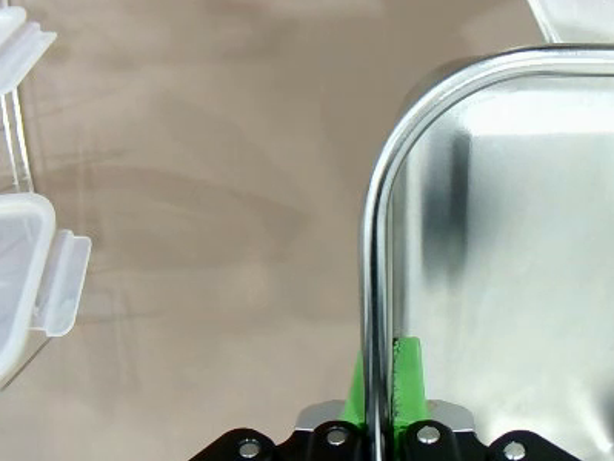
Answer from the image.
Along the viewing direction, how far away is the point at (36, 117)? 0.338 meters
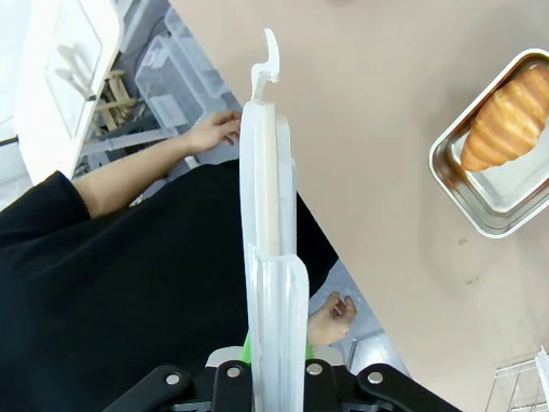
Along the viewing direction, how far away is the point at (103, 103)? 2.080 meters
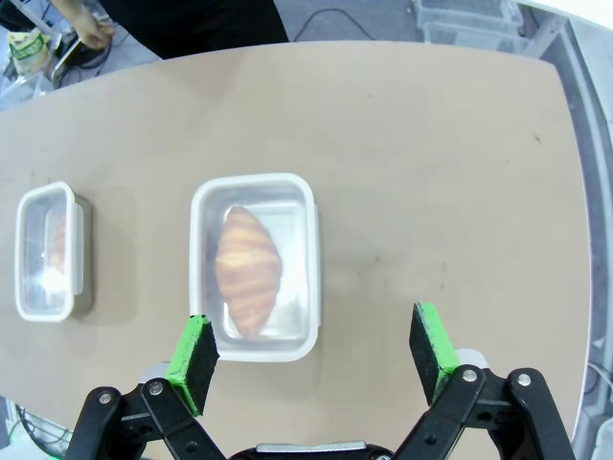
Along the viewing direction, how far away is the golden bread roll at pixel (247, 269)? 0.358 meters
